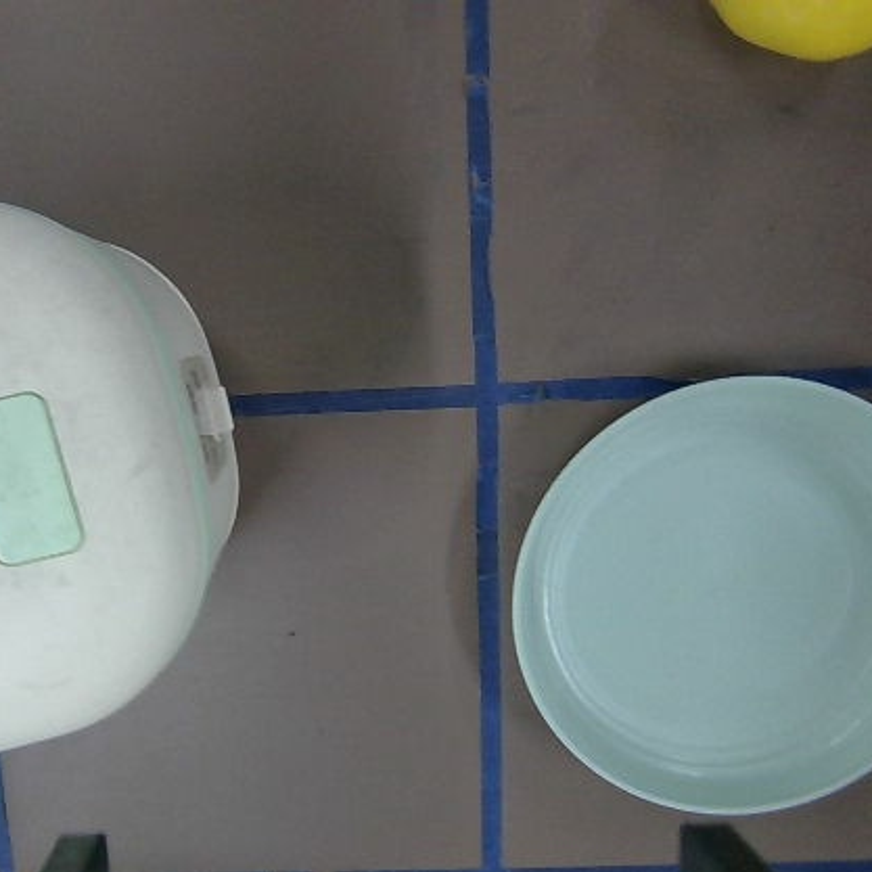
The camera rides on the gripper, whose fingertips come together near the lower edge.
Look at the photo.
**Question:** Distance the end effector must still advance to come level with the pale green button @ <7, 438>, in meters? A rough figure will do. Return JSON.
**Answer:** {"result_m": 0.11}

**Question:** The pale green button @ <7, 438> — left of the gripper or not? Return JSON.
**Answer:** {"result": true}

